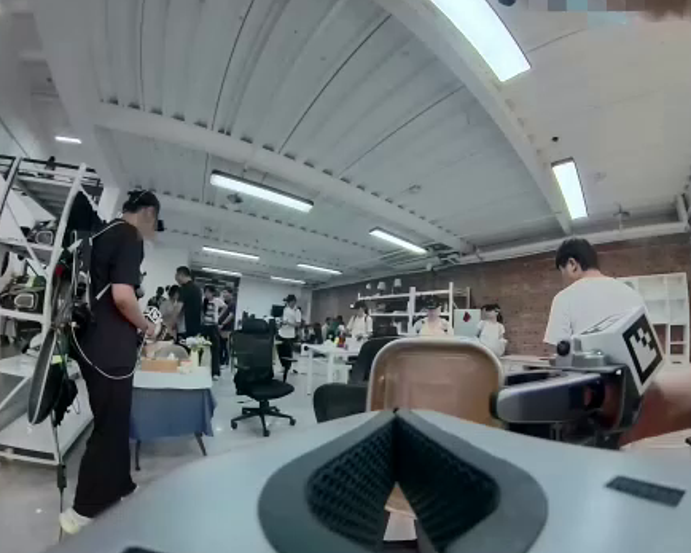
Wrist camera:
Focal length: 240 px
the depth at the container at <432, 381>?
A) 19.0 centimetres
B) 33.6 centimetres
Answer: A
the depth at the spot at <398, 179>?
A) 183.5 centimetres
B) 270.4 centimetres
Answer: B
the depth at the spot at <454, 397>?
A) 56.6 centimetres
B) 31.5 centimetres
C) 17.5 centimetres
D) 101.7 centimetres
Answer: C
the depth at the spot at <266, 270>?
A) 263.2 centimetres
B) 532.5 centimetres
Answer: B
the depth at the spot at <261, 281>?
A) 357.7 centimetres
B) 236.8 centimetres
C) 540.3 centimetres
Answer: C
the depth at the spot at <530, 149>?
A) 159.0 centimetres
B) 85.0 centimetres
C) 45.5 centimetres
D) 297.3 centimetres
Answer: A
